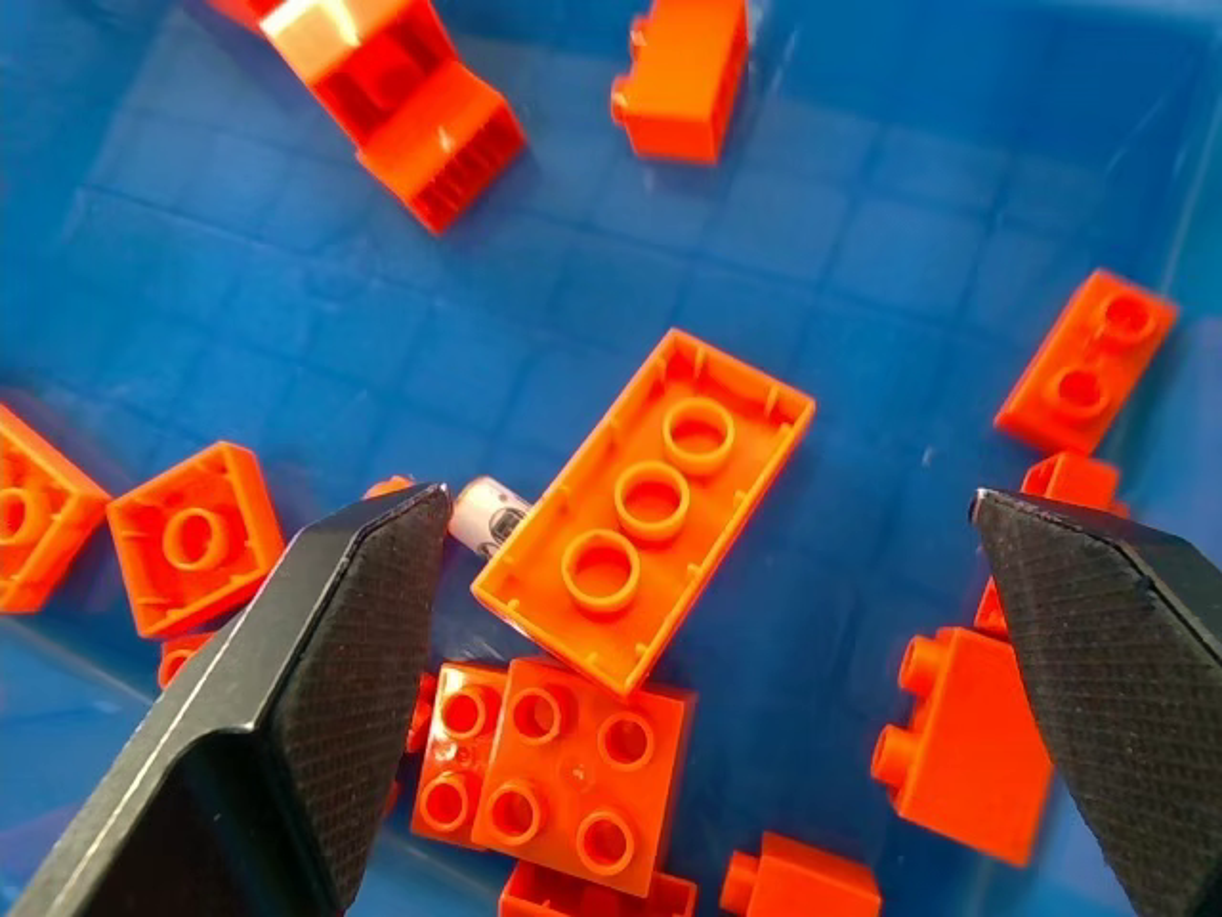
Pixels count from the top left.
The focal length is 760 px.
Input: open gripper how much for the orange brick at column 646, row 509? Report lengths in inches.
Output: 1.2 in
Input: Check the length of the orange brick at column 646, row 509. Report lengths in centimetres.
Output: 6.0 cm
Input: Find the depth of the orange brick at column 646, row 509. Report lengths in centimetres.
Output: 13.3 cm
